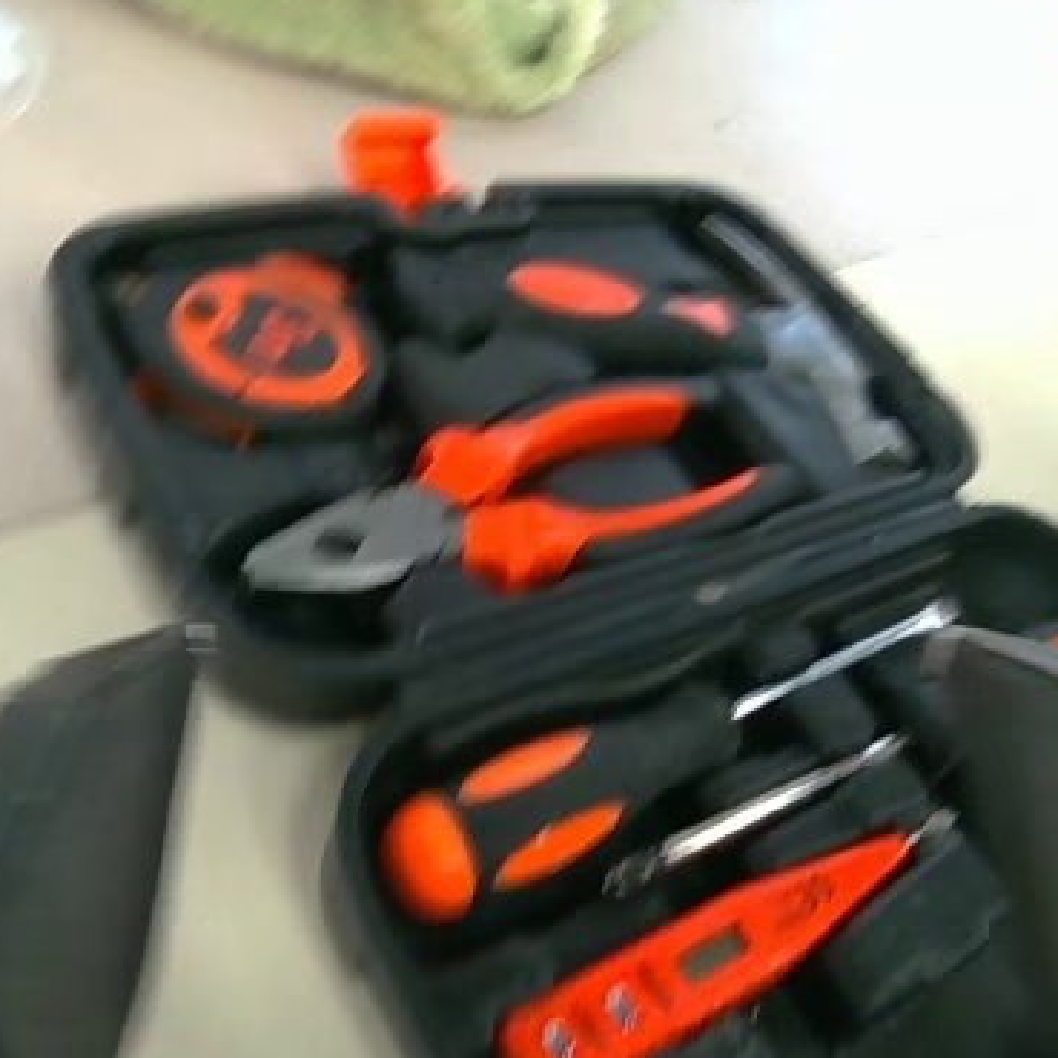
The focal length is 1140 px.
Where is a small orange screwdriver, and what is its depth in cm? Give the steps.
Location: (709, 967)
Endpoints: (705, 905), (758, 993)
Span in pixels = sqrt((758 - 705)^2 + (993 - 905)^2) = 103 px
Real span: about 1.8 cm
Distance from the camera = focal length * real span / span in pixels = 1140 * 1.8 / 103 = 19.9 cm
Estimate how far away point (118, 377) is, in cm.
23.5
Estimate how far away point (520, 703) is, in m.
0.225
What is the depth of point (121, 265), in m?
0.263
